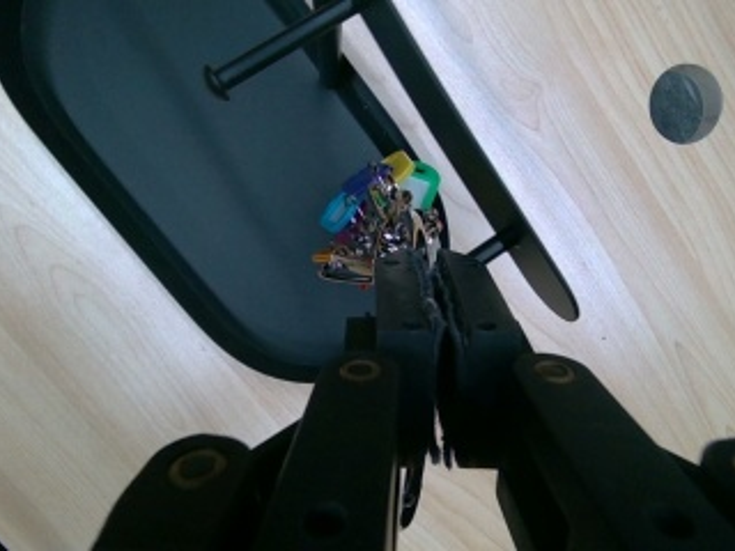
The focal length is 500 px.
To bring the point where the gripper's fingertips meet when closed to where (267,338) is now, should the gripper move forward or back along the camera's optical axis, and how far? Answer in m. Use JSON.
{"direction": "forward", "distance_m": 0.203}

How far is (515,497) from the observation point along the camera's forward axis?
73 millimetres

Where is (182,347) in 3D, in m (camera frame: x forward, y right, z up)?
(0.314, -0.114, -0.045)

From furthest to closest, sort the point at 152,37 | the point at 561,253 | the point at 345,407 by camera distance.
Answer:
the point at 561,253, the point at 152,37, the point at 345,407

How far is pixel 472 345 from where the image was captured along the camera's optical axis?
79mm

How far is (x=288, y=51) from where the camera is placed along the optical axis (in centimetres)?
12.2

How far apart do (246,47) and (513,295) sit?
8.70 inches

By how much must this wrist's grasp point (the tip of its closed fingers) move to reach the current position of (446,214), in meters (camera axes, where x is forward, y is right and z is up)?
(0.201, 0.037, 0.045)

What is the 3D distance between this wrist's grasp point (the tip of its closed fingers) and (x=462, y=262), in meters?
0.013

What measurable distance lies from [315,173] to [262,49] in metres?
0.184

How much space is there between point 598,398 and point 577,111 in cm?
28.7

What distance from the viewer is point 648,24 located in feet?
0.993

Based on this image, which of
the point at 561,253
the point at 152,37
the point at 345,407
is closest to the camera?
the point at 345,407

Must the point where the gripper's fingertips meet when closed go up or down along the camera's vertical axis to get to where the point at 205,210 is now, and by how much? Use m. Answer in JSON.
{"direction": "up", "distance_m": 0.046}

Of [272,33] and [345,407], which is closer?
[345,407]

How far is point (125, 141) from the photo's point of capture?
0.965ft

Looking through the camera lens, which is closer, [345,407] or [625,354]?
[345,407]

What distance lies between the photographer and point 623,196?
317 mm

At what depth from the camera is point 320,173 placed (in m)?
0.303

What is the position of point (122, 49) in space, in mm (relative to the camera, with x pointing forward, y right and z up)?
(287, -139, 129)

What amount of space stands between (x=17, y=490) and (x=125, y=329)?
0.406 feet

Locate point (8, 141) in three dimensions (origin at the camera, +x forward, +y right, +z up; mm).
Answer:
(292, -206, 77)

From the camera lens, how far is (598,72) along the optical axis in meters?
0.305

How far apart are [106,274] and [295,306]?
114 mm

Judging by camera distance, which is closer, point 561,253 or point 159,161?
point 159,161

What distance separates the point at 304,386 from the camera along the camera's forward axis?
0.321 m

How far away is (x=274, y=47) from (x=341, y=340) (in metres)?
0.219
